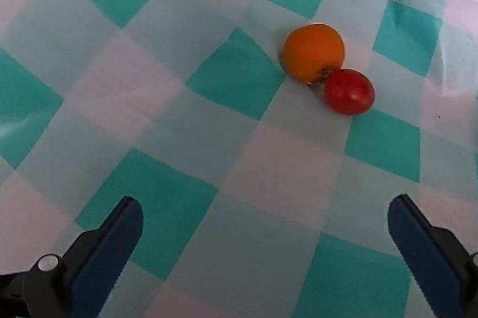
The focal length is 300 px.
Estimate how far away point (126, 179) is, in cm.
14.4
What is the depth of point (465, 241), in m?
0.146
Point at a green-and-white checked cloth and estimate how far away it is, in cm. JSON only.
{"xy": [85, 23], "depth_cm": 14.3}
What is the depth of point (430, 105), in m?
0.229
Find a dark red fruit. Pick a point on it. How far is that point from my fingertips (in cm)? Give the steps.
Where the fingertips would meet: at (266, 195), depth ~ 13.1 cm
Dark red fruit: at (349, 93), depth ~ 19.2 cm
Ahead = object depth - fingertip depth = 19.2 - 13.1 = 6.1 cm
Right of the fingertips ~ 5.4 cm
Down from the fingertips ~ -5.0 cm
Straight-line distance = sqrt(ahead**2 + right**2 + down**2) = sqrt(6.1**2 + 5.4**2 + (-5.0)**2) = 9.6 cm
